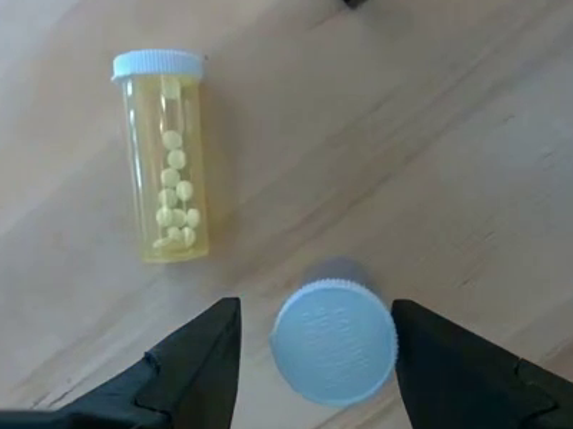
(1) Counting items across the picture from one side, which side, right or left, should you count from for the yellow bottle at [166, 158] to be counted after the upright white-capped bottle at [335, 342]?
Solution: right
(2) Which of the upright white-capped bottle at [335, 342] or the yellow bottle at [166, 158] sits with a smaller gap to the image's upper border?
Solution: the yellow bottle
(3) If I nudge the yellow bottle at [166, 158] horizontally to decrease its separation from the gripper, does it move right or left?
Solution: right
